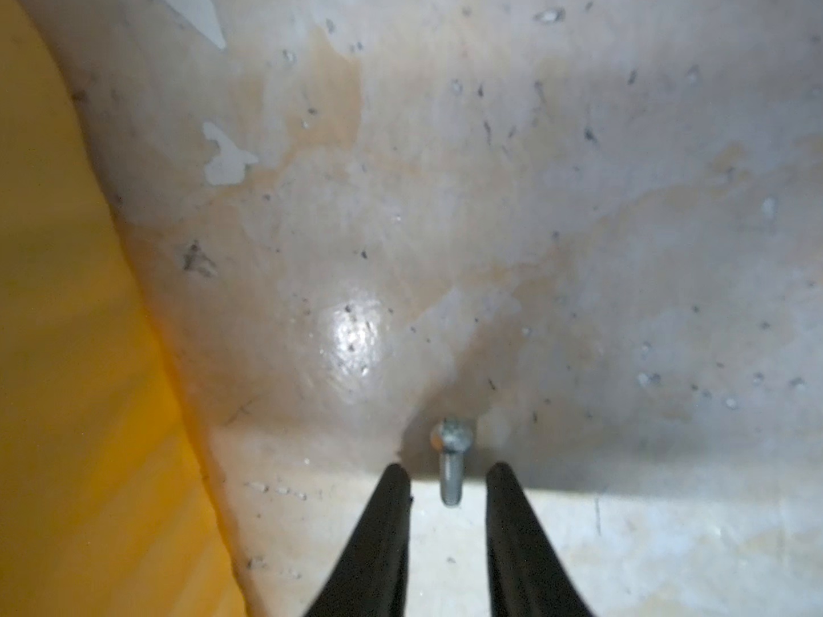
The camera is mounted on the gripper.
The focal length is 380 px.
To point directly at the screw at (x=451, y=435), which way does the arm need to shift in the wrist camera view, upward or downward?
a) up
b) down

a)

